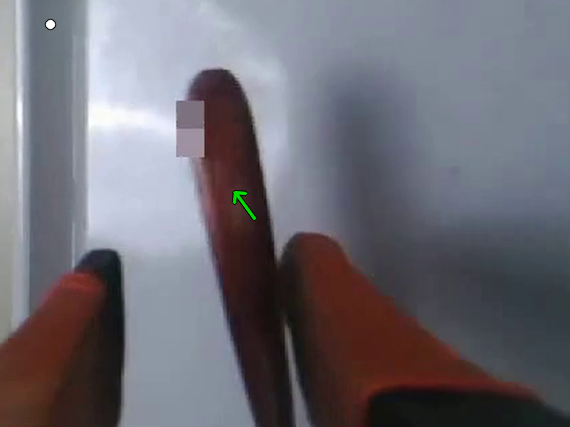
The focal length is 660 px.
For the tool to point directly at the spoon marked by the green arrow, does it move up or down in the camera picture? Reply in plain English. The answer is up.
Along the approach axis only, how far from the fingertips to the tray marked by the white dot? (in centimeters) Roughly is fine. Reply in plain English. Still 9 centimeters.
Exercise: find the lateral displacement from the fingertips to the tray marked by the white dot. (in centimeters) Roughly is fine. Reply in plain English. Probably 4 centimeters left.
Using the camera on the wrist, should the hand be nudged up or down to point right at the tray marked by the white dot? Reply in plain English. Up, in the camera frame.
